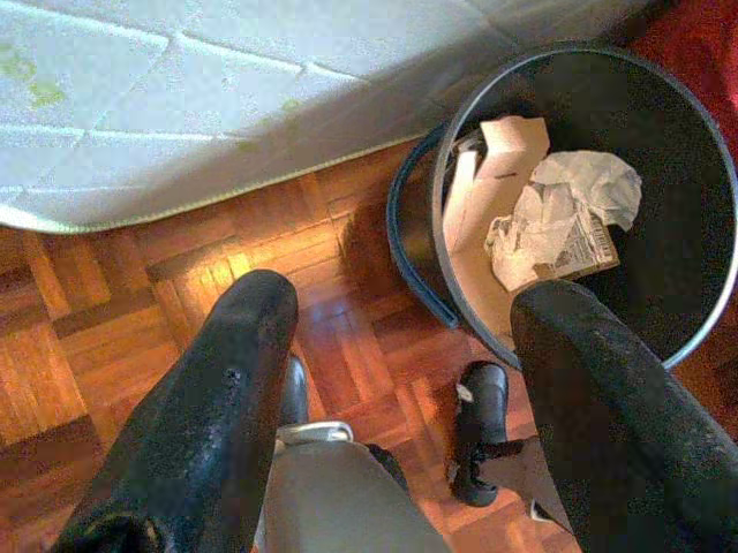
Can you tell if the parquet floor near (104, 345) is more than 70 centimetres away from the camera? (Y/N) -> N.
I'd like the distance from the camera to the spot at (684, 100). -> About 41.4 centimetres from the camera.
Camera-to-spot at (477, 375) range? -> Around 64.9 centimetres.
distance camera the spot at (340, 297) -> The camera is 63.5 centimetres from the spot at (340, 297).
Not the pixel distance, the real one: how far is the parquet floor near (104, 345) from the spot at (477, 375)? -> Best guess: 48.9 centimetres.
Work out how far the spot at (510, 436) is from the spot at (713, 99). -> It comes to 48.7 centimetres.
How far apart are the spot at (20, 263) and the spot at (340, 297) in real space, point to point? -> I get 39.7 centimetres.
Which is the more faraway one, the spot at (20, 263) or the spot at (713, 99)? -> The spot at (20, 263) is farther.
